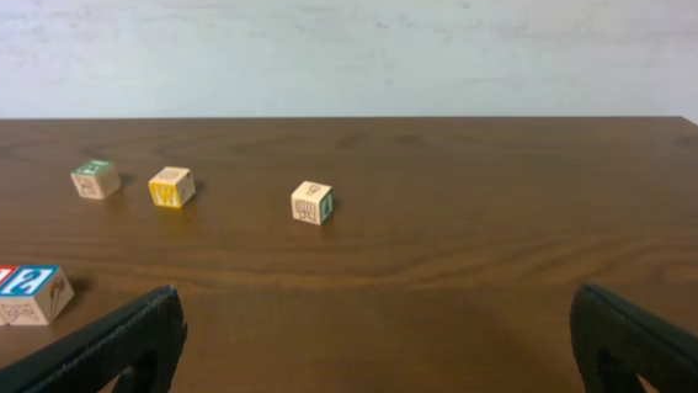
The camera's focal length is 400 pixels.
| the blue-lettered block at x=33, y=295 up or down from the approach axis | down |
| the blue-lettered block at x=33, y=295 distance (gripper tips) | 29.4 cm |
